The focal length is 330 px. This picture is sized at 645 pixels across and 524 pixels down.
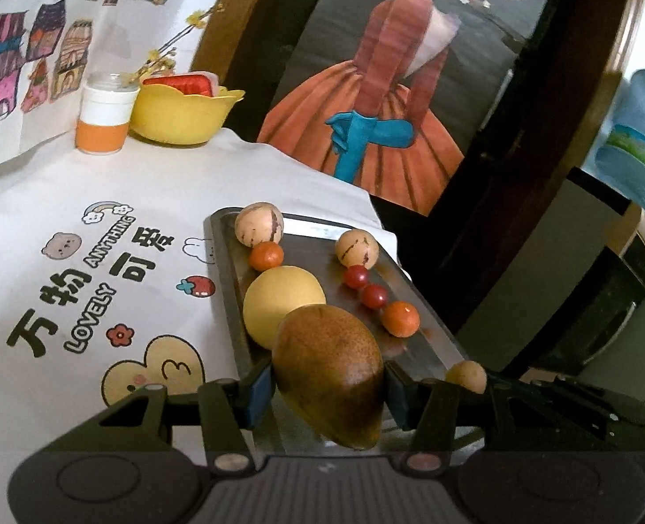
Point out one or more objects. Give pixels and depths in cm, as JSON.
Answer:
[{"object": "brown pear", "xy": [330, 370], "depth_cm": 12.4}]

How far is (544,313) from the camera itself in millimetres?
649

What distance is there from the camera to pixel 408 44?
73.1 centimetres

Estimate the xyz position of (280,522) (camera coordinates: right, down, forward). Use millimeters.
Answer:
(-7, 42, 40)

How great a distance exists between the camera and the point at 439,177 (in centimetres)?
97.2

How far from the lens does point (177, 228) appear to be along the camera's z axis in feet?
0.970

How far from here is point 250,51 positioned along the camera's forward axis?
0.668 meters

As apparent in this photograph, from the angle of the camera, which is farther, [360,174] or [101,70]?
[360,174]

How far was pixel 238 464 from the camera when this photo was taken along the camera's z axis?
0.181 feet

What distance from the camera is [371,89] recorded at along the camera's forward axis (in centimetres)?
80.1

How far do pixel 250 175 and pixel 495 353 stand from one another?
0.746m

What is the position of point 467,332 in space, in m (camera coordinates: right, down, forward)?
(0.436, 0.205, 0.898)

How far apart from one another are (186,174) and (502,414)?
0.433 m

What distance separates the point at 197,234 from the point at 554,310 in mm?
749

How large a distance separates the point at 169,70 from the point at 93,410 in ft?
1.534

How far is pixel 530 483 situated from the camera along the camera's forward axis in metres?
0.041

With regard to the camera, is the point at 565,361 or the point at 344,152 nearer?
the point at 565,361

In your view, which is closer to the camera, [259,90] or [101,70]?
[101,70]
